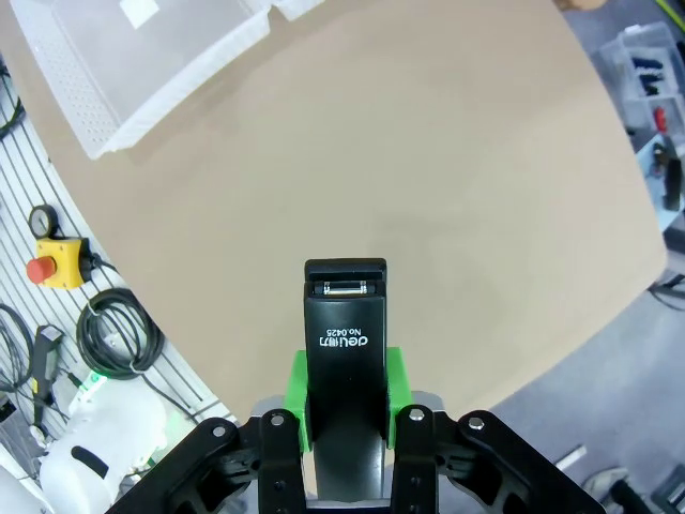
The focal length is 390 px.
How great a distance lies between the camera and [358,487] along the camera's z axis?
12.7 cm

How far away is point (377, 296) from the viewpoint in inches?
4.70

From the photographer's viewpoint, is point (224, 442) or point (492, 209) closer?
point (224, 442)

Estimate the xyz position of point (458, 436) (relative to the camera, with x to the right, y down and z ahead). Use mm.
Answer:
(32, 47, 97)

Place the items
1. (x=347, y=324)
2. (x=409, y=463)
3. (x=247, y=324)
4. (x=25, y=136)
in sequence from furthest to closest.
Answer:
1. (x=25, y=136)
2. (x=247, y=324)
3. (x=347, y=324)
4. (x=409, y=463)

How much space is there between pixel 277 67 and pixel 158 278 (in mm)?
259

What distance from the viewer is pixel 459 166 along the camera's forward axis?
0.375m

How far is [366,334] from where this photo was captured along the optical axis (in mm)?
118

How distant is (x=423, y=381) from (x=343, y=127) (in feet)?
0.968

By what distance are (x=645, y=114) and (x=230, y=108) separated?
162.8 cm

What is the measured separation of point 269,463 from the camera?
3.42 inches

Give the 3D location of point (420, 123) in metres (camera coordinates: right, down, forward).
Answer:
(0.076, -0.140, 0.364)

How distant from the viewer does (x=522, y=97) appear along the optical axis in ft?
1.166

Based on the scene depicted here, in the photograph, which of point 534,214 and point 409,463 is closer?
point 409,463

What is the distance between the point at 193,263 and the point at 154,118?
15.9cm

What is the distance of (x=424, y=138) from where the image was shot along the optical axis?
368mm

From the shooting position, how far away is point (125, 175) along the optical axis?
0.372 meters

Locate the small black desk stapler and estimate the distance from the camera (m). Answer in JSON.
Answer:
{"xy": [345, 354], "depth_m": 0.119}
